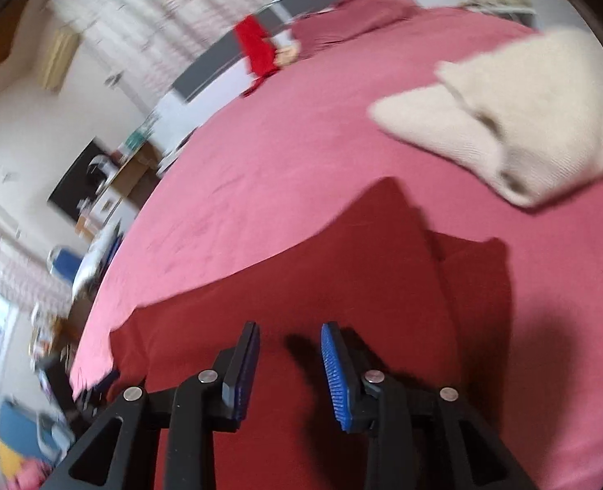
Answer this for the image: point (x=360, y=70) closer to the camera than point (x=99, y=105)? Format: JSON
Answer: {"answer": true}
What depth would a depth sensor at the camera report for point (x=211, y=94), in cm? Format: JSON
Answer: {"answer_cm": 144.6}
Length of the straight line joining point (x=207, y=54) and point (x=206, y=237), in cm? Format: JSON
Answer: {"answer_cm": 154.9}
Is the camera more than 50cm away from point (x=206, y=237)? Format: JSON
Answer: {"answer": false}
Nearer to camera: point (x=264, y=91), or point (x=455, y=183)? Format: JSON
Answer: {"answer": "point (x=455, y=183)"}
How much is the distance from point (x=360, y=70) to point (x=455, y=183), in cm? Format: JSON
Answer: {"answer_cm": 46.0}
What depth does the camera see point (x=207, y=54) at, in cm? Format: JSON
Answer: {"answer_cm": 121.3}
